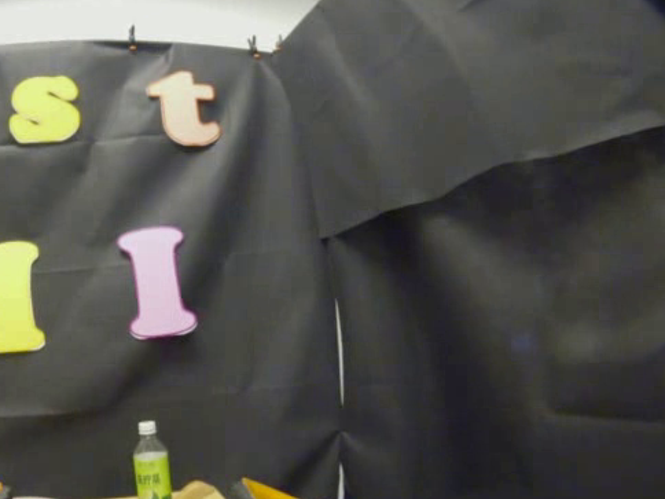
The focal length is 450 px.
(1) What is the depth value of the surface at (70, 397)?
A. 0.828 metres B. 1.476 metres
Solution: A
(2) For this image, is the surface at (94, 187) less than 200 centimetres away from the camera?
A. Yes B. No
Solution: A
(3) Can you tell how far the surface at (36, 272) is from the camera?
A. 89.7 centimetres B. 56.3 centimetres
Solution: A
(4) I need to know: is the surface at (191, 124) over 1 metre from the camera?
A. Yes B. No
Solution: A
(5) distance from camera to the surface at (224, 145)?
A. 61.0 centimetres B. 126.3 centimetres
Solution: B
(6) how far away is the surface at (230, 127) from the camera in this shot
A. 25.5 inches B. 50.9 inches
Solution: B
